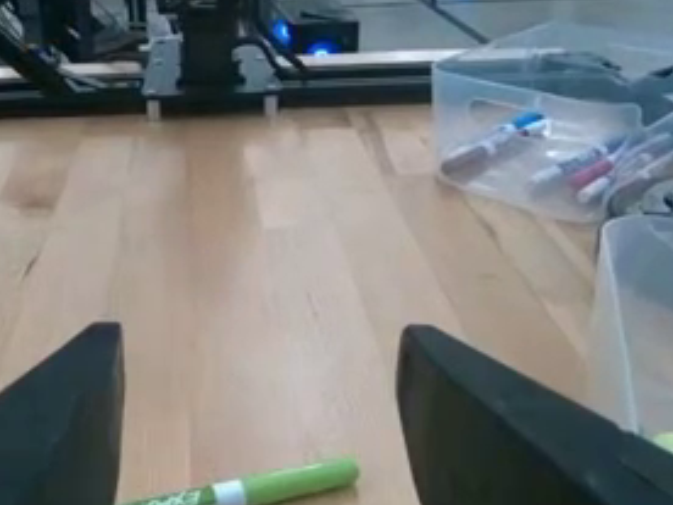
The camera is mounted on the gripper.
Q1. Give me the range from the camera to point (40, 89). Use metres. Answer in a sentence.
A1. From where the picture was taken, point (40, 89) is about 0.735m away.

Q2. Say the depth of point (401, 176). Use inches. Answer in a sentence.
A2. Looking through the camera, point (401, 176) is about 24.3in away.

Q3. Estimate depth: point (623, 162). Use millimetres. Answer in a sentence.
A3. From the viewpoint of this photo, point (623, 162) is 553mm away.

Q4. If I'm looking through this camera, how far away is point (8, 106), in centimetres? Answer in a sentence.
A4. Looking through the camera, point (8, 106) is about 72.7cm away.

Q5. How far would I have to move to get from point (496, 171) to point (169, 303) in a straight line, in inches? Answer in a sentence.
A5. Point (169, 303) lies at a distance from point (496, 171) of about 10.5in.

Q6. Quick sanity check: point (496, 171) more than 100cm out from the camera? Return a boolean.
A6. false

